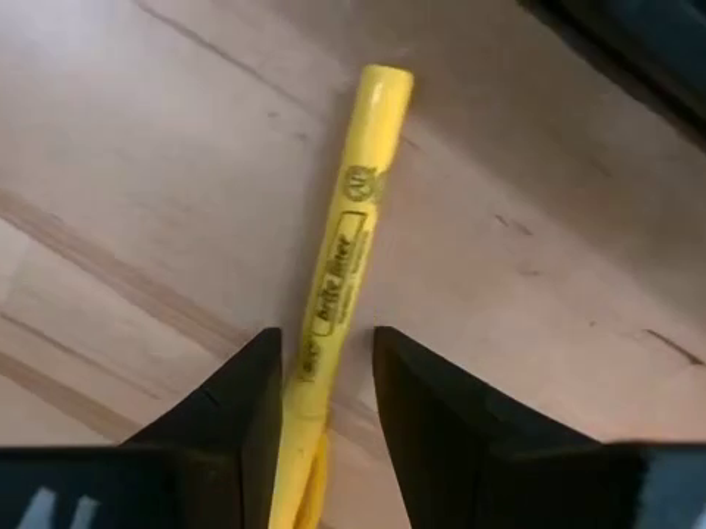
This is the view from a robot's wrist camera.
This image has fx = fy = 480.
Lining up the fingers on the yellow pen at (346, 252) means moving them 0.1cm right and 2.4cm up.
